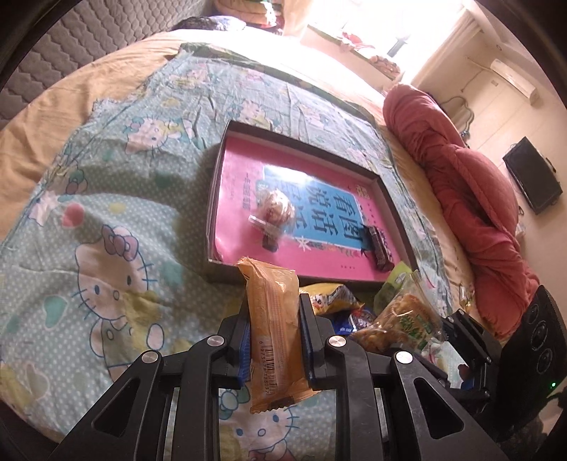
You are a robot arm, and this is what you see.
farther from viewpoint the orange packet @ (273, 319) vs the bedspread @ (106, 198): bedspread
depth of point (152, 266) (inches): 6.0
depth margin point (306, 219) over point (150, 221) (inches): 3.5
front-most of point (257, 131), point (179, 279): point (179, 279)
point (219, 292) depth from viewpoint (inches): 7.1
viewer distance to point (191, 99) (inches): 12.1
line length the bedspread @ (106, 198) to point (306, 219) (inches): 9.4
